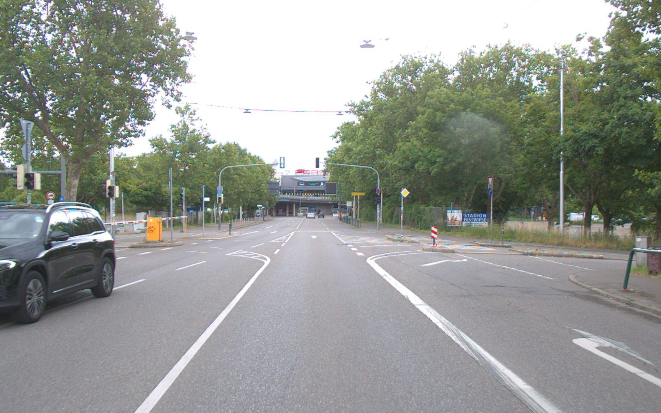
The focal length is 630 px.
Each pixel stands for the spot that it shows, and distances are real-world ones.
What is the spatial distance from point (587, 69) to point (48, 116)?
105ft

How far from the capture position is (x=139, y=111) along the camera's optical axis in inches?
1382

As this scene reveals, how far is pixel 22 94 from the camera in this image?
30219 millimetres

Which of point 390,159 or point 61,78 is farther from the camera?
point 390,159

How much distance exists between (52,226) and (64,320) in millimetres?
3516

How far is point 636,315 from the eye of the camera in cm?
1010

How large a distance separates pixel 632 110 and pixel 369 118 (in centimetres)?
4256

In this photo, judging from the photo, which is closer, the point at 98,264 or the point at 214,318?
the point at 214,318

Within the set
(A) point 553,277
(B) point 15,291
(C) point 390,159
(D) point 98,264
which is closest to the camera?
(B) point 15,291

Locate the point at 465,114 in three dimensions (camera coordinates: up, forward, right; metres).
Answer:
(6.29, 45.49, 9.70)

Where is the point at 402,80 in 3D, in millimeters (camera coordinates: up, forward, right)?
(12345, 64846, 7398)

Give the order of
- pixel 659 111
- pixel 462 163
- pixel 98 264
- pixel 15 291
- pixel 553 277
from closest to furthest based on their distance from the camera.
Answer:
pixel 15 291 < pixel 98 264 < pixel 553 277 < pixel 659 111 < pixel 462 163

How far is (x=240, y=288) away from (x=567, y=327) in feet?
21.4

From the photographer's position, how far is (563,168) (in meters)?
42.9

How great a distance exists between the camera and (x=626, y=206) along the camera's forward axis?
4721 centimetres

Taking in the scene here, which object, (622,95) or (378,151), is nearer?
(622,95)

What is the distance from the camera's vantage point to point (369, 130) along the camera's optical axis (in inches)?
2882

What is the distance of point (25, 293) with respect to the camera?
8.91 metres

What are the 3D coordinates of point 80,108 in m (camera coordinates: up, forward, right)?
(5.01, 33.63, -13.36)

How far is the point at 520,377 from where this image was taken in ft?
19.7

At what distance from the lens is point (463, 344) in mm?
7500

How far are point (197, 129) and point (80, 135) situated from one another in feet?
98.9

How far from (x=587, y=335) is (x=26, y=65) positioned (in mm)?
26875
